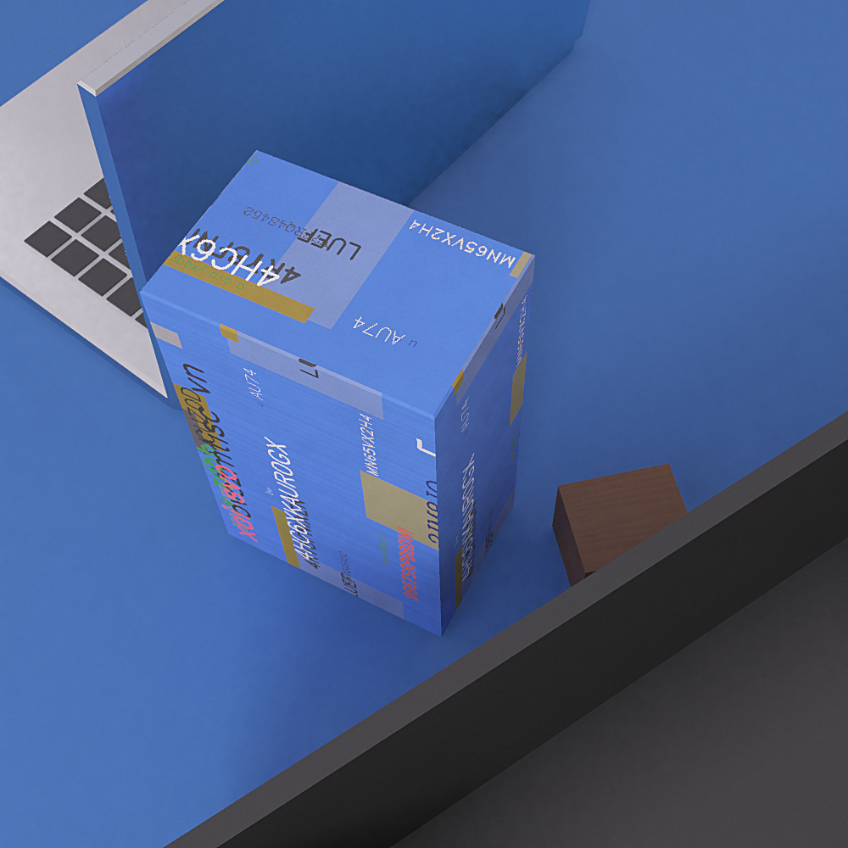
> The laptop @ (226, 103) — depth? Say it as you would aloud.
thirty-nine centimetres
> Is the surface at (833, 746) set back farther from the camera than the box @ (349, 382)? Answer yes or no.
yes
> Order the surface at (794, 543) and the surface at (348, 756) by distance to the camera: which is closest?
the surface at (348, 756)
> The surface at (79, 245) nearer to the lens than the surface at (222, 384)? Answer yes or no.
no
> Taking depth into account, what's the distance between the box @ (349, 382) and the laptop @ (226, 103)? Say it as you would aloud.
thirteen centimetres
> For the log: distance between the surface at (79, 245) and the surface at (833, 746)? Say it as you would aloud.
thirty-nine centimetres
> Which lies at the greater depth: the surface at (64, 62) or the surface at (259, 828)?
the surface at (64, 62)
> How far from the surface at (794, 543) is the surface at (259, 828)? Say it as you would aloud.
twenty-two centimetres
